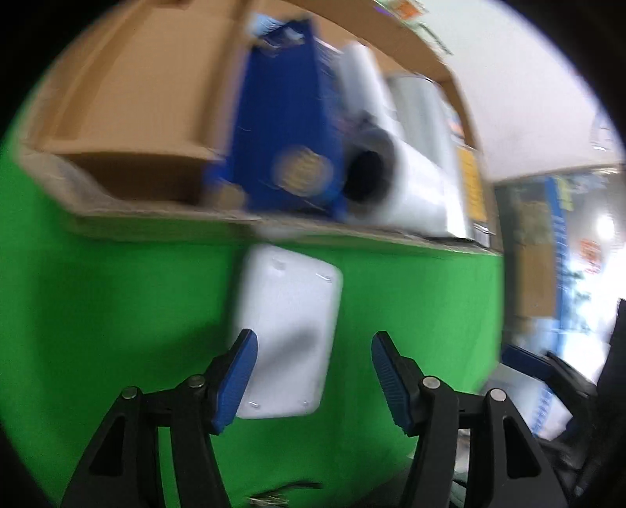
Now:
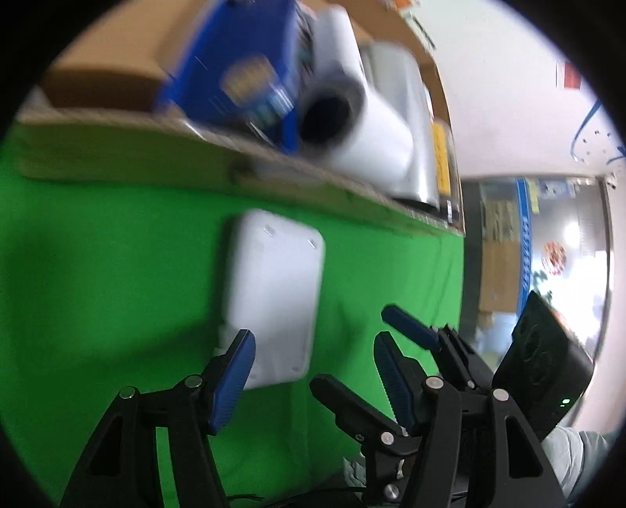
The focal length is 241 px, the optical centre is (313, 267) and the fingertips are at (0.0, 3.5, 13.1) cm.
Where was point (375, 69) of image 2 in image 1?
[399, 99]
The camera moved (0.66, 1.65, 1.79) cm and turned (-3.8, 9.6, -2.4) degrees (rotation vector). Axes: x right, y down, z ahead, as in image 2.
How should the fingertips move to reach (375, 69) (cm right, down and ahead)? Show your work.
Same point in image 1: (399, 99)
Lens distortion: too large to triangulate
Depth ≈ 13.6 cm
Right of the camera ≈ 4.8 cm
Down from the camera ≈ -15.6 cm
Offset = (right, down, depth) − fingertips = (4.8, -15.6, 13.6) − (0.0, 3.5, 13.1) = (4.8, -19.1, 0.5) cm
Between the fingers? no
